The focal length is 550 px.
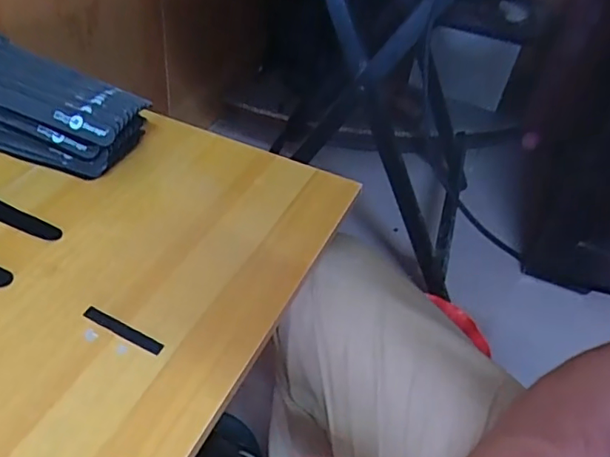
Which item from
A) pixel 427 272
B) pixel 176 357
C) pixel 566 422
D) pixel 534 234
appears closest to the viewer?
pixel 566 422

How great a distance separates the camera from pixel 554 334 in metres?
1.31

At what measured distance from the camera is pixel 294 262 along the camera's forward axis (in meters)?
0.49

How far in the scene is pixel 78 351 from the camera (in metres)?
0.39

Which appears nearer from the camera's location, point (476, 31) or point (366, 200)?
point (366, 200)

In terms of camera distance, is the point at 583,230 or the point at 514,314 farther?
the point at 514,314

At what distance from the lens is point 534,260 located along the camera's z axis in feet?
3.91

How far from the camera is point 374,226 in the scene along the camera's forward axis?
4.114ft

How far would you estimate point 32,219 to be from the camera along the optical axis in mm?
474

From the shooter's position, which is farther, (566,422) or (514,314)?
(514,314)

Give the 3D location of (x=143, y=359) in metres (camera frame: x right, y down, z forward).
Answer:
(-0.117, 0.095, 0.388)

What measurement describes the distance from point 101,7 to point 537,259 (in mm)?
990

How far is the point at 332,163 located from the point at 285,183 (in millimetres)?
712

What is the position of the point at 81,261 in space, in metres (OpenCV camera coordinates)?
(-0.189, 0.028, 0.448)

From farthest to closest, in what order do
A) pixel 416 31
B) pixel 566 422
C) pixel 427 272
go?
pixel 427 272 → pixel 416 31 → pixel 566 422

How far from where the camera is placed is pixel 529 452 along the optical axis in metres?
0.28

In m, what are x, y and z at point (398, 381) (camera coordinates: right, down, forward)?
(0.077, 0.126, 0.456)

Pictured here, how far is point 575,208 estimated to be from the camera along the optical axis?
116.6cm

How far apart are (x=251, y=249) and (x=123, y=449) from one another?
20.1cm

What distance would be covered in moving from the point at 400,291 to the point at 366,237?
701 millimetres

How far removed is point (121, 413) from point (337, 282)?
0.713 ft

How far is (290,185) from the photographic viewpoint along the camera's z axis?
23.04 inches

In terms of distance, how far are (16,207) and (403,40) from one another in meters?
0.62
